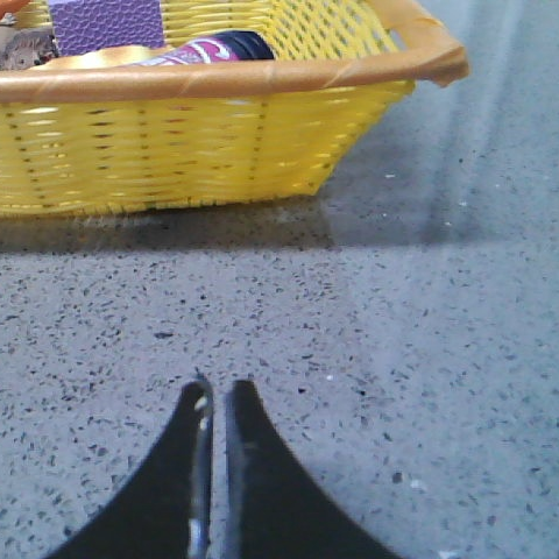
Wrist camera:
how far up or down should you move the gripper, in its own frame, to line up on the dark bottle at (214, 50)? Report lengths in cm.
up by 7
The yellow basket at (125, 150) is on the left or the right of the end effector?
left
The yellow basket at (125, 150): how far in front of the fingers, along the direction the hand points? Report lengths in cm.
10
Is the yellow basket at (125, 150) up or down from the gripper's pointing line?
up
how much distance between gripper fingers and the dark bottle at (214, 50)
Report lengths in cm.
18
